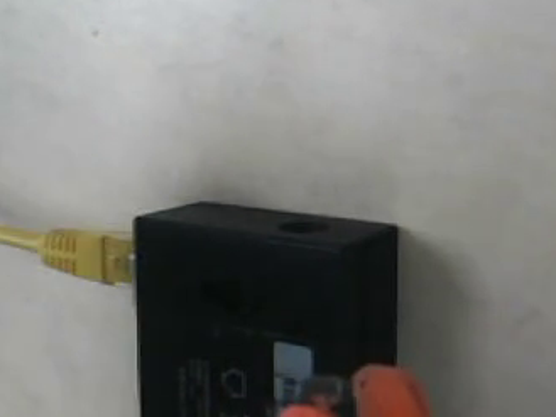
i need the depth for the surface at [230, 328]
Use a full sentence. From the viewpoint of this photo, the surface at [230, 328] is 15.8 cm away.
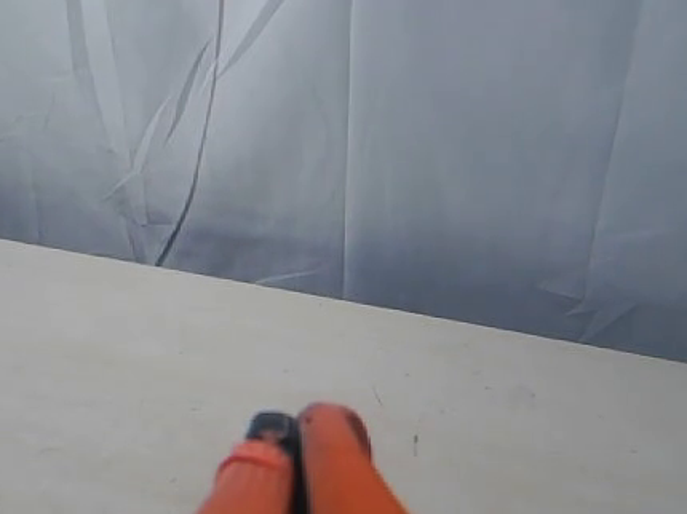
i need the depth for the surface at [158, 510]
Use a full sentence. From the viewpoint of this photo, the surface at [158, 510] is 53.8 cm away.
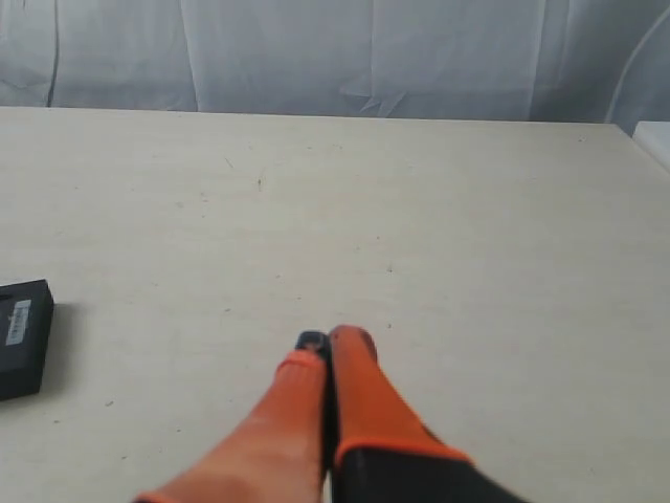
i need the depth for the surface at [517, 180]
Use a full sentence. From the viewpoint of this photo, the surface at [517, 180] is 54.2 cm away.
